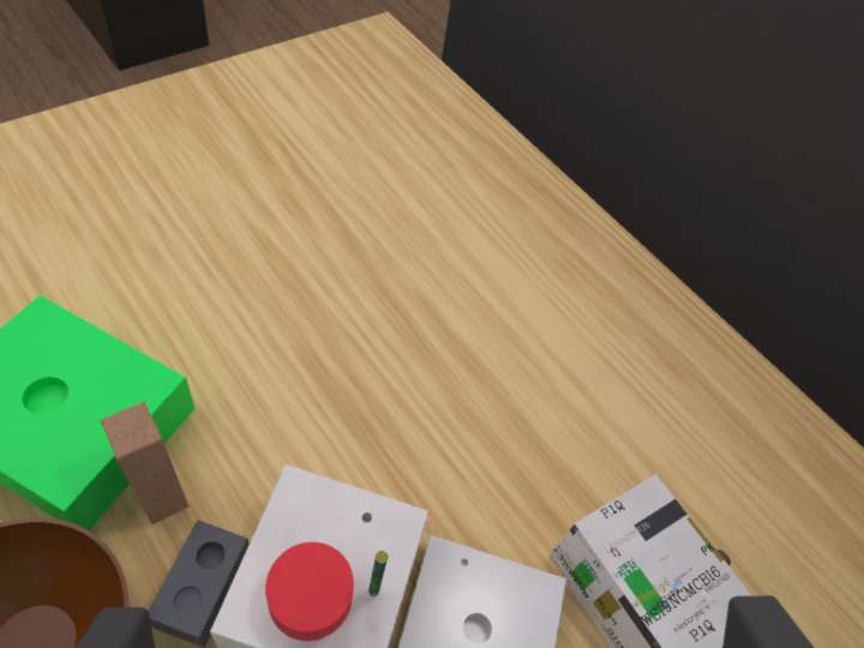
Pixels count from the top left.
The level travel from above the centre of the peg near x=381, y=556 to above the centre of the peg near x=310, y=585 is 3.5 cm.
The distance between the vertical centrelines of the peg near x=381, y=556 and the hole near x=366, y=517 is 4.3 cm.
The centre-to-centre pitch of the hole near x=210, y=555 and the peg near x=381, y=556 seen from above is 10.0 cm.
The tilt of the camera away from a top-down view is 36 deg.
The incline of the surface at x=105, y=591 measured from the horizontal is 50 deg.
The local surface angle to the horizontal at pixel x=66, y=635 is 0 deg.
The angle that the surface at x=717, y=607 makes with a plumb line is 90 deg.
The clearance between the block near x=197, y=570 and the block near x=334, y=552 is 0.8 cm.
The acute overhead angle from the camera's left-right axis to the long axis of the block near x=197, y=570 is 72 deg.
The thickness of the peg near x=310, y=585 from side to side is 4.6 cm.
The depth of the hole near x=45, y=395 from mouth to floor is 1.0 cm.
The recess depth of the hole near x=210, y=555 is 0.9 cm.
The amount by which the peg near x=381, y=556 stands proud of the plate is 6.1 cm.
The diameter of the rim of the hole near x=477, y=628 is 1.8 cm.
